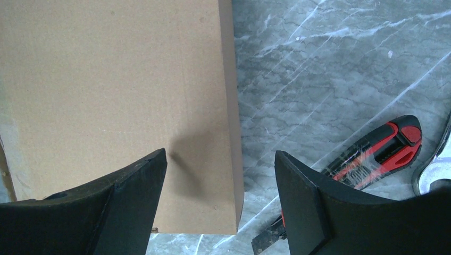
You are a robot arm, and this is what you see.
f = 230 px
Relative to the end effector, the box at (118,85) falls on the left.
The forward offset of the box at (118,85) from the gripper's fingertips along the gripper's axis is 0.040 m.
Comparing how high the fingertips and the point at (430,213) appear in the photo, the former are higher.
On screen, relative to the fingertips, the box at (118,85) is higher.
